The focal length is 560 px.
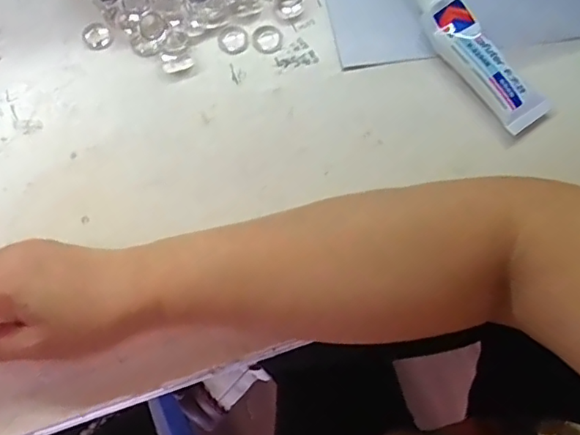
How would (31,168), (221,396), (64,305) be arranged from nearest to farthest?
(64,305), (31,168), (221,396)

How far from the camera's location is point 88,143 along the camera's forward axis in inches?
14.94

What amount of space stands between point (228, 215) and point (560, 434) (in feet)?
1.038

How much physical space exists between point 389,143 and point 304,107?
65 millimetres

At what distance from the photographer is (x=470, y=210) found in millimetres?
307

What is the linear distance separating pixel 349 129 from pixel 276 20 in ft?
0.347

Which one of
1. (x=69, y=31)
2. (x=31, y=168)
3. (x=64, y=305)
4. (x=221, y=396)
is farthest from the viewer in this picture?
(x=221, y=396)

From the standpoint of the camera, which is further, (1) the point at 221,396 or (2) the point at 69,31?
(1) the point at 221,396

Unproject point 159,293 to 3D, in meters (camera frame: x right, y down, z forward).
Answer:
(-0.071, 0.041, 0.297)

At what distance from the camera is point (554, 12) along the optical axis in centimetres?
60.5

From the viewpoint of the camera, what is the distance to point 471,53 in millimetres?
402

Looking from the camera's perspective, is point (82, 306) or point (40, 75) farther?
point (40, 75)

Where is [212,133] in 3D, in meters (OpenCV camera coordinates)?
(-0.055, -0.059, 0.390)

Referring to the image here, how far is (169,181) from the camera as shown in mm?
380

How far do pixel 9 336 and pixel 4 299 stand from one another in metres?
0.025

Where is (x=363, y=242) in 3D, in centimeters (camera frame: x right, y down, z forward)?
(4.0, 1.4, 30.8)

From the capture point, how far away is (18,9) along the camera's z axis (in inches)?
16.30

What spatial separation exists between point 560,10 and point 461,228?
408 mm

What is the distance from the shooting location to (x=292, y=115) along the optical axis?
39.4 cm

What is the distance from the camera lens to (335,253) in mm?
305

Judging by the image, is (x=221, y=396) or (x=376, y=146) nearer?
(x=376, y=146)

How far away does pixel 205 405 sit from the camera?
1.815 feet

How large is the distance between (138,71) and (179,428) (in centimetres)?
40.4
